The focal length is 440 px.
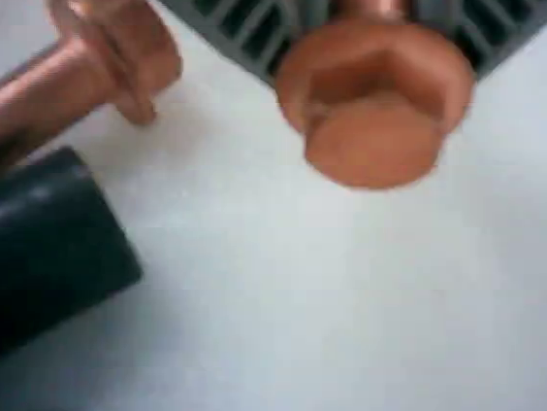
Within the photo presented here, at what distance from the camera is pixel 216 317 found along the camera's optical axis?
18.0 cm

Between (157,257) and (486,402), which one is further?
(486,402)

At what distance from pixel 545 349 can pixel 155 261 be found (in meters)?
0.166

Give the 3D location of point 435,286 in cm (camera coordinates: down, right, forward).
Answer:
(3.0, 6.0, 16.9)

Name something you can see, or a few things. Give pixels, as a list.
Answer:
- copper bolt (369, 109)

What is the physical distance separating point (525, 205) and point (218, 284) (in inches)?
4.20

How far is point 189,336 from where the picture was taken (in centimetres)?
18.9

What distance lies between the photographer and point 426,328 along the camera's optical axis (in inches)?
7.29

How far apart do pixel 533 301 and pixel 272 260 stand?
101 mm

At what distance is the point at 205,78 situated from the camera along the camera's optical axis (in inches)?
4.50

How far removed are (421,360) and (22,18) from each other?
194 millimetres

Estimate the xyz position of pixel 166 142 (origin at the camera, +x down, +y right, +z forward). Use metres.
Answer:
(-0.018, -0.031, 0.127)

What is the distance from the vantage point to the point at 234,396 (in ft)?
0.719

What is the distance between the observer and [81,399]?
0.220 m

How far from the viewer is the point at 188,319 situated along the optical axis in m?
0.181

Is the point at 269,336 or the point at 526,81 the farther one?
the point at 269,336

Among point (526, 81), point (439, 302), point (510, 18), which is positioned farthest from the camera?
point (439, 302)

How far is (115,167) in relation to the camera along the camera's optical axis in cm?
13.3
